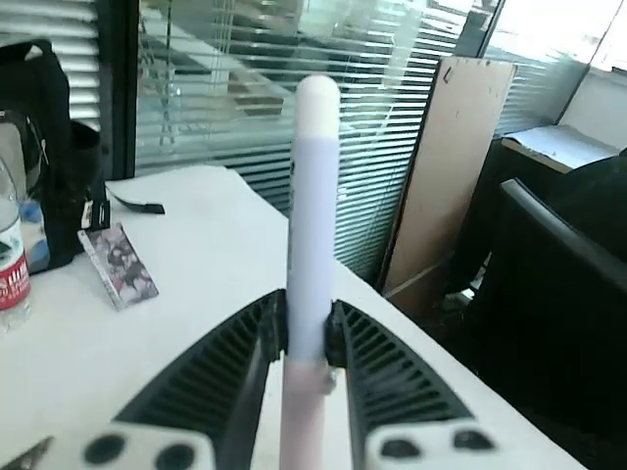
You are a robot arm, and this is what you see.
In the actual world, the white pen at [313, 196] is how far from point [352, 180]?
1013 millimeters.
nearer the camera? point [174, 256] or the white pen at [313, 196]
The white pen at [313, 196].
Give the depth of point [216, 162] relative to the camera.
826 millimeters.
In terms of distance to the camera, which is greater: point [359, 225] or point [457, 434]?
Point [359, 225].
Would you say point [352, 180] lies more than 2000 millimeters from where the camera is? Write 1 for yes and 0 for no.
0
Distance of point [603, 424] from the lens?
616 millimeters.
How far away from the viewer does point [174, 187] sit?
672 millimeters.
